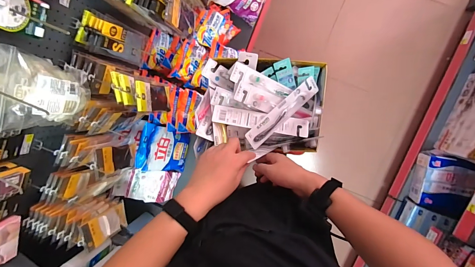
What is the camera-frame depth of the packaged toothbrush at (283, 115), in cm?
66.9
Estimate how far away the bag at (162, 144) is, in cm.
130.1
